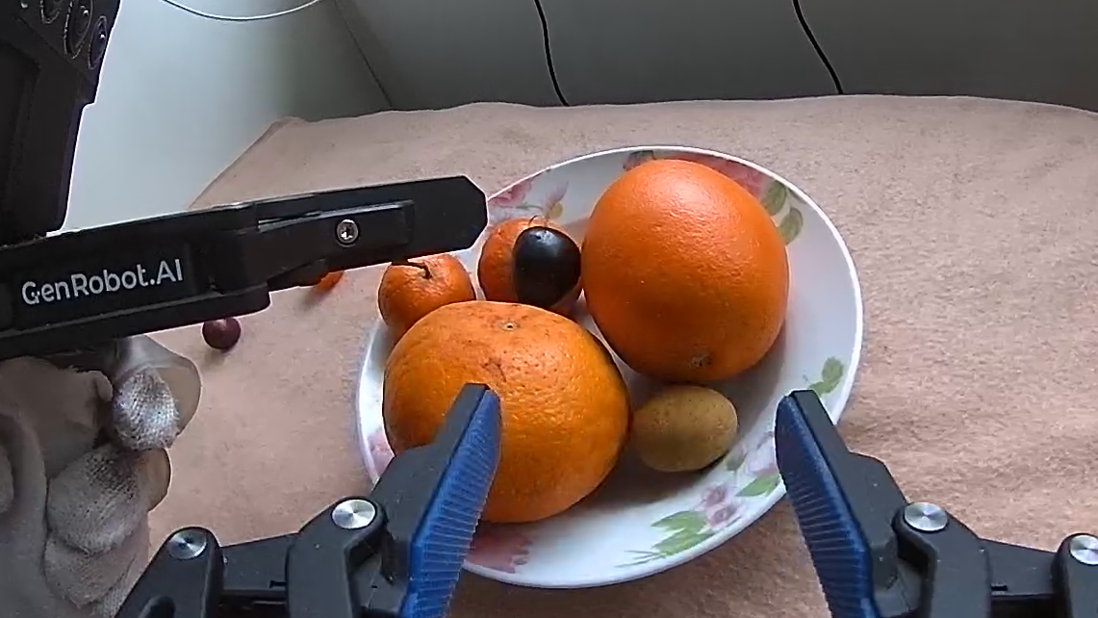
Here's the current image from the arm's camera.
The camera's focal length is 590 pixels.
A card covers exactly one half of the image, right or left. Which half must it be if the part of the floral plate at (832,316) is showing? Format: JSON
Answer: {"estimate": "left"}
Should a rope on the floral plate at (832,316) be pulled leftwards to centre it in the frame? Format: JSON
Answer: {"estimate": "yes"}
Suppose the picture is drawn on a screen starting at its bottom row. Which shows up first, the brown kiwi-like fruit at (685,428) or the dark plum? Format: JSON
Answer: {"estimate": "the brown kiwi-like fruit"}
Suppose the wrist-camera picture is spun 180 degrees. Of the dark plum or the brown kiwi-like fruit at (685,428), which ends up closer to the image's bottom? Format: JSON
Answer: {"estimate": "the dark plum"}
